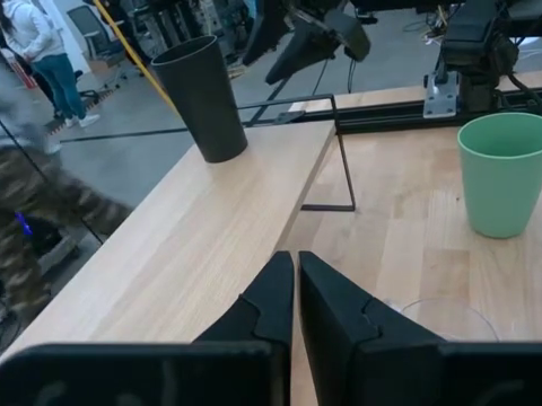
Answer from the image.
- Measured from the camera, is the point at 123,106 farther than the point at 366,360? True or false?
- true
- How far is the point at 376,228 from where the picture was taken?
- The depth is 0.49 m.
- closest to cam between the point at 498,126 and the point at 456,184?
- Pretty sure it's the point at 498,126.
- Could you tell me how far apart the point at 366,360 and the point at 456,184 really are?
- My estimate is 0.52 m.
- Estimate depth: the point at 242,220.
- 0.34 m, roughly.
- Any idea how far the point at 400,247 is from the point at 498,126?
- Somewhere around 0.17 m.
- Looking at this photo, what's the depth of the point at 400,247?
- I'd say 0.45 m.
